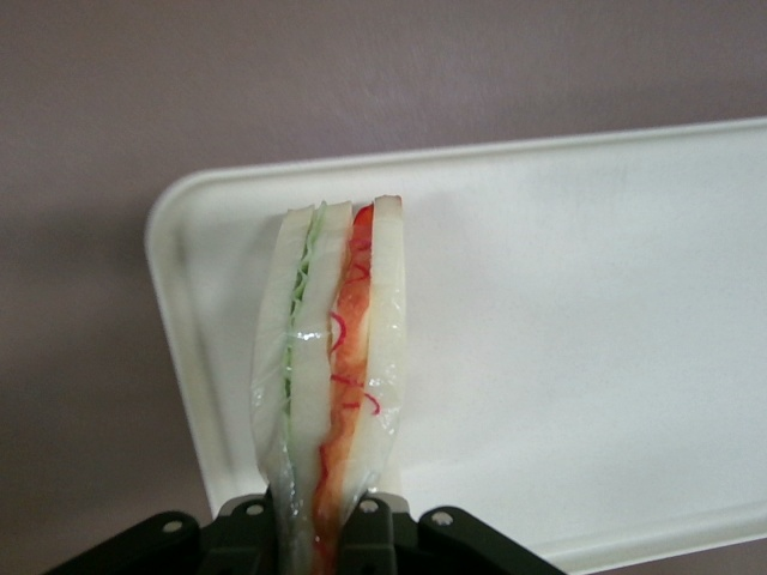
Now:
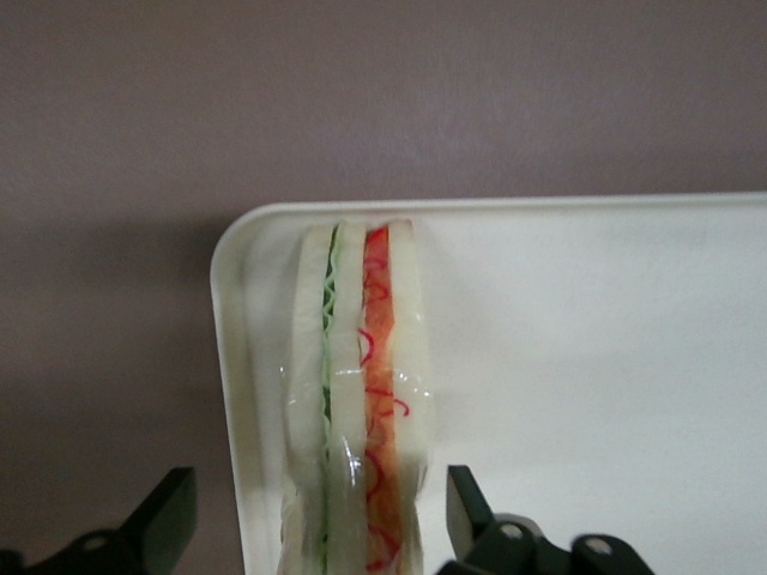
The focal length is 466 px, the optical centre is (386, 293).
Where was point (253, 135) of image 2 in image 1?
[173, 107]
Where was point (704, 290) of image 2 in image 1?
[629, 224]
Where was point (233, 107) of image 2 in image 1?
[148, 78]
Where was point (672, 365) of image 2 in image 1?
[607, 298]
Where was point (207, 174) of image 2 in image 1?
[131, 150]
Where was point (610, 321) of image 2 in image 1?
[546, 262]
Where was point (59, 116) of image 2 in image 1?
out of view
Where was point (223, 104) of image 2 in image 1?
[138, 76]
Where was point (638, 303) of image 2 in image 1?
[570, 242]
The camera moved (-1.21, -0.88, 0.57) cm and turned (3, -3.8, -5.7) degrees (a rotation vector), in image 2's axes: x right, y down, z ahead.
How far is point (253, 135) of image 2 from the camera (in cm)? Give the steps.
Match in image 1: (173, 107)
Lens distortion: small
Without the rotation = (173, 107) rotated by (-3, 3.8, 5.7) degrees = (230, 121)
Shift in x = 230 - 253 = -23 px
Pixels from centre = 230 - 386 = -156 px
Depth = (focal length × move right - pixels from centre × move ahead) / shift = (466 × (-1.21) - (-156) × 0.57) / (-23) = (-563.86 - (-88.92)) / (-23) = -474.94 / (-23) = 20.6 cm
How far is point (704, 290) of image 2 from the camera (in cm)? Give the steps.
Match in image 1: (629, 224)
Lens distortion: small
Without the rotation = (629, 224) rotated by (-3, 3.8, 5.7) degrees = (673, 273)
Shift in x = 673 - 704 = -31 px
Pixels from centre = 673 - 386 = 287 px
Depth = (focal length × move right - pixels from centre × move ahead) / shift = (466 × (-1.21) - 287 × 0.57) / (-31) = (-563.86 - 163.59) / (-31) = -727.45 / (-31) = 23.5 cm
